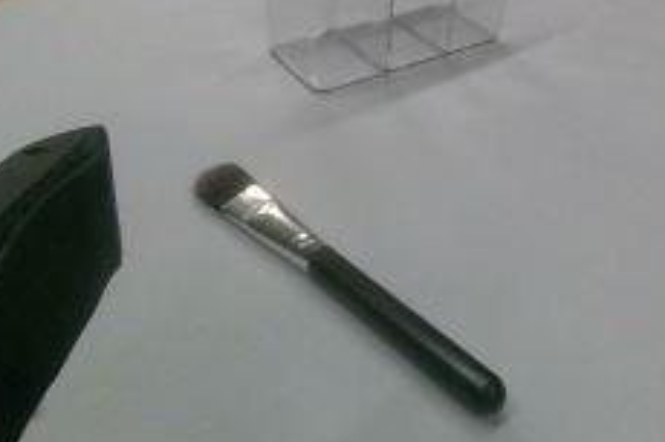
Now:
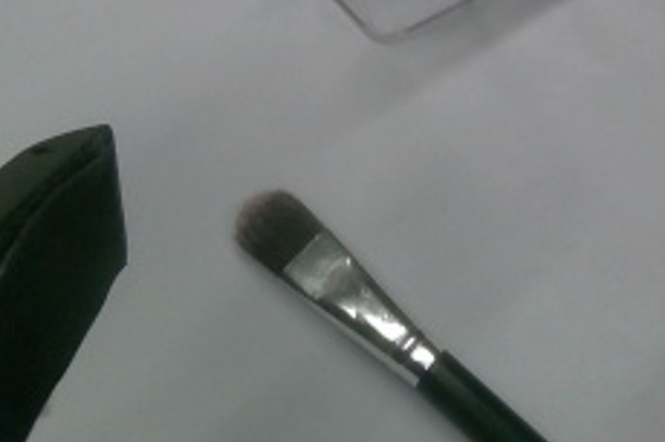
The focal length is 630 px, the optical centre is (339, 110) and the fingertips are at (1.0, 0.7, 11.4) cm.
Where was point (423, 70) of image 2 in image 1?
[350, 110]
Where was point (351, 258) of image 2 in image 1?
[271, 196]
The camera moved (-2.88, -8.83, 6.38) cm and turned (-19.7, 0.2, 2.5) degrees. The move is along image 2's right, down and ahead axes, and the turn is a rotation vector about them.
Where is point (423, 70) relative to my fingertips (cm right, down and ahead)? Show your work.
Same point in image 1: (350, 110)
Lens distortion: small
Corrected for the turn = (350, 110) rotated by (19.7, -0.2, -2.5) degrees = (343, -116)
Disparity in y = -116 − 70 = -186 px
Pixels from centre = -116 − 110 = -226 px
Depth = (focal length × move down − pixels from centre × move ahead) / disparity = (630 × (-8.83) − (-226) × 6.38) / (-186) = (-5562.9 − (-1441.88)) / (-186) = -4121.02 / (-186) = 22.2 cm
Right of the camera = (x − centre x) × depth / focal length = (423 − 339) × 22.2 / 630 = 3.0 cm
Down from the camera = (y − centre y) × depth / focal length = (70 − 110) × 22.2 / 630 = -1.4 cm
From the fingertips = (right, down, depth) − fingertips = (3.0, -1.4, 22.2) − (1.0, 0.7, 11.4) = (2.0, -2.1, 10.8) cm
Would closing now pinch that exact spot? no
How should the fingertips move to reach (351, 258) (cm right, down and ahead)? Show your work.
Same point in image 1: (271, 196)
Lens distortion: small
Corrected for the turn = (271, 196) rotated by (19.7, -0.2, -2.5) degrees = (267, -20)
Disparity in y = -20 − 258 = -278 px
Pixels from centre = -20 − 110 = -130 px
Depth = (focal length × move down − pixels from centre × move ahead) / disparity = (630 × (-8.83) − (-130) × 6.38) / (-278) = (-5562.9 − (-829.4)) / (-278) = -4733.5 / (-278) = 17.0 cm
Right of the camera = (x − centre x) × depth / focal length = (351 − 339) × 17.0 / 630 = 0.3 cm
Down from the camera = (y − centre y) × depth / focal length = (258 − 110) × 17.0 / 630 = 4.0 cm
From the fingertips = (right, down, depth) − fingertips = (0.3, 4.0, 17.0) − (1.0, 0.7, 11.4) = (-0.7, 3.3, 5.6) cm
Would closing now pinch that exact spot? no
